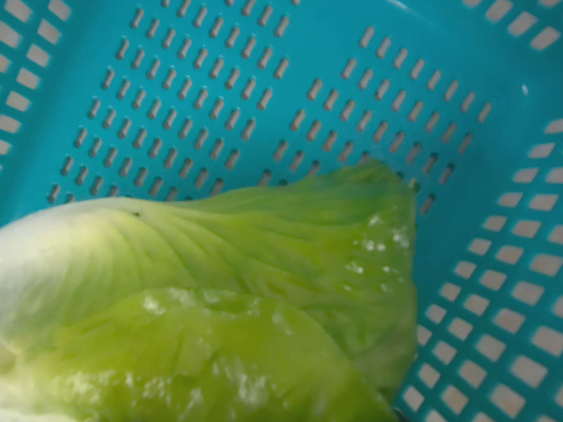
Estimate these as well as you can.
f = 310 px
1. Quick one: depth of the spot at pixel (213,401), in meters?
Approx. 0.072 meters
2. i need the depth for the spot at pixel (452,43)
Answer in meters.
Approx. 0.155 meters
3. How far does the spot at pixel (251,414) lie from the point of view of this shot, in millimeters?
Approx. 73 millimeters
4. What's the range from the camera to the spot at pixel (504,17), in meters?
Approx. 0.143 meters
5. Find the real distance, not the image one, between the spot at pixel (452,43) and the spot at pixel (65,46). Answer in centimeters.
Approx. 18.4 centimeters
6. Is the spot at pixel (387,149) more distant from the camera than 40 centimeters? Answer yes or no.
No
